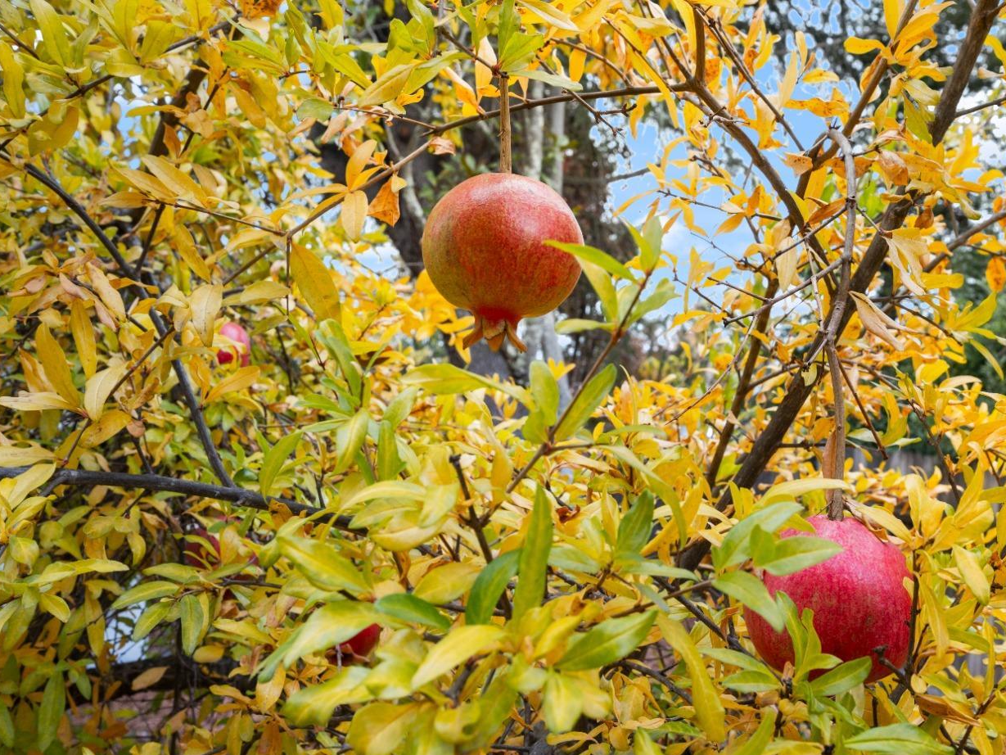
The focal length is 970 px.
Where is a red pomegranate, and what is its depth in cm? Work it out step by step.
Location: (501, 252)
Opposite edges: (492, 174), (516, 346)
Size in pixels = √((516 - 492)² + (346 - 174)²) = 174 px
Real size ≈ 10.4 cm
Depth = focal length · real size / size in pixels = 970 · 10.4 / 174 = 58.0 cm
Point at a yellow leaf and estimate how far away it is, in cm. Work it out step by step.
Location: (696, 679)
Opposite edges: (663, 612), (722, 739)
Size in pixels = √((722 - 663)² + (739 - 612)²) = 140 px
Real size ≈ 6.3 cm
Depth = focal length · real size / size in pixels = 970 · 6.3 / 140 = 43.6 cm
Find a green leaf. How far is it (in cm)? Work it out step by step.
Location: (459, 382)
Opposite edges: (405, 373), (531, 398)
Size in pixels = √((531 - 405)² + (398 - 373)²) = 128 px
Real size ≈ 5.4 cm
Depth = focal length · real size / size in pixels = 970 · 5.4 / 128 = 40.9 cm
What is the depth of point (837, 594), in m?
0.506
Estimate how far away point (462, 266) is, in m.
0.580
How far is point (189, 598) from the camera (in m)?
0.669
